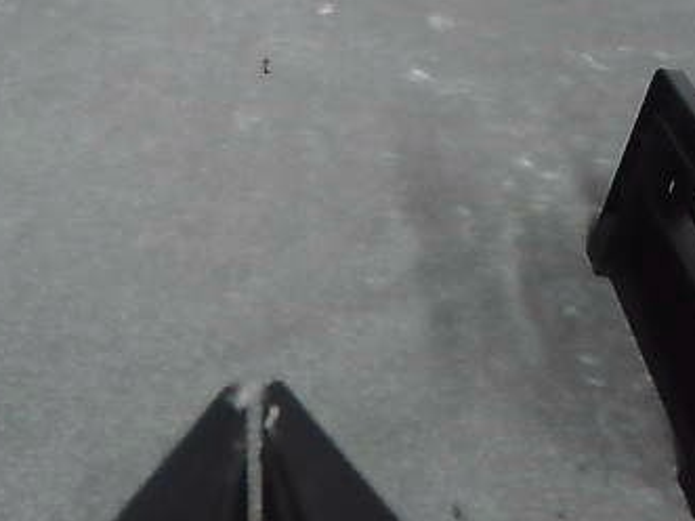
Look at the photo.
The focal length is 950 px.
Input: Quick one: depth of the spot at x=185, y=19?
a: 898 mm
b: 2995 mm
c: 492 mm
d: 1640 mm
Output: c: 492 mm
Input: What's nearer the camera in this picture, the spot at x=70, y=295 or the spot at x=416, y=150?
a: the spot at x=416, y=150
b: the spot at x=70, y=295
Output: b: the spot at x=70, y=295
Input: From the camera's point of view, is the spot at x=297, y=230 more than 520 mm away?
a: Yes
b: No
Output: b: No
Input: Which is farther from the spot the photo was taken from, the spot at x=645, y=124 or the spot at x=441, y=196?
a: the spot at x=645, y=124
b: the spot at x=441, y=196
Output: b: the spot at x=441, y=196
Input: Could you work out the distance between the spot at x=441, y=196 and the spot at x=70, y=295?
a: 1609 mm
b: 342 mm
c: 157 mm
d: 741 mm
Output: c: 157 mm
